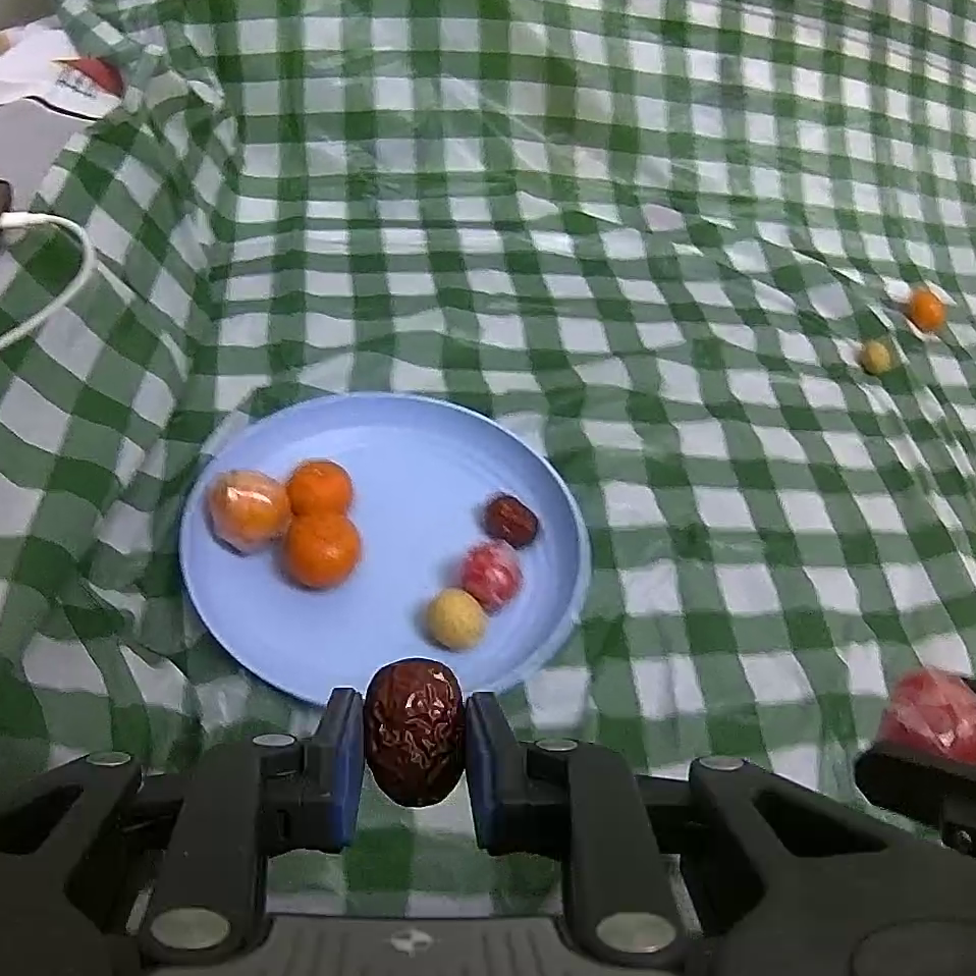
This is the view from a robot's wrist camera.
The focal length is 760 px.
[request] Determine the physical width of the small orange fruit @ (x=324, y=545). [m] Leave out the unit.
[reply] 0.037
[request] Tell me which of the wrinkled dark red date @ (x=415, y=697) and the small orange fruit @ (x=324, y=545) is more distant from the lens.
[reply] small orange fruit
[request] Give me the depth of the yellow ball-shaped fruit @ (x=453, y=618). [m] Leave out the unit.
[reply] 0.349
